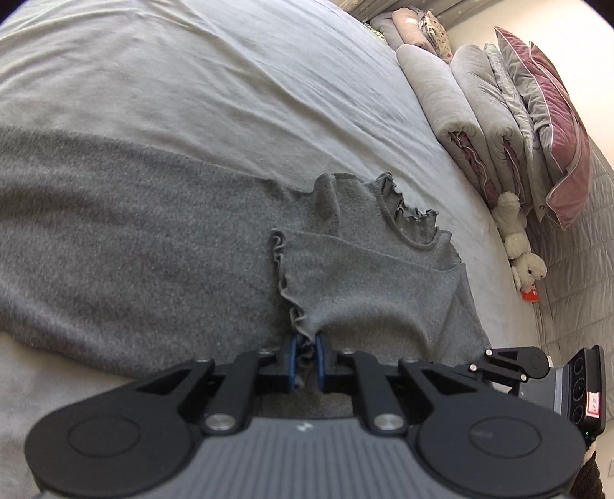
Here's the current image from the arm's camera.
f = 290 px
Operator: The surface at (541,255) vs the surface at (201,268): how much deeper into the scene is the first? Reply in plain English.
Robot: The surface at (541,255) is 70.2 cm farther back.
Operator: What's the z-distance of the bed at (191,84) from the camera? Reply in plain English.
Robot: The camera is 18.4 cm from the bed at (191,84).
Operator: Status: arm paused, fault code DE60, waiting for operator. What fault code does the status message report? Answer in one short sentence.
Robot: The fault code is DE60.
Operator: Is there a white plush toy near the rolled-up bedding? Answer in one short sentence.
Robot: Yes, a white plush toy is next to the rolled-up bedding.
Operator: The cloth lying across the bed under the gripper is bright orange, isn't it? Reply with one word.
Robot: Grey
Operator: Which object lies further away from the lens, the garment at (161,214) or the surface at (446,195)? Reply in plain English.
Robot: The surface at (446,195) is more distant.
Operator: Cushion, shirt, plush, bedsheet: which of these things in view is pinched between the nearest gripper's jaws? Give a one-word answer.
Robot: Shirt
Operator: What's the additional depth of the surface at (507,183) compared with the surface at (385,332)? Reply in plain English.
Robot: I'd say 51.2 cm.
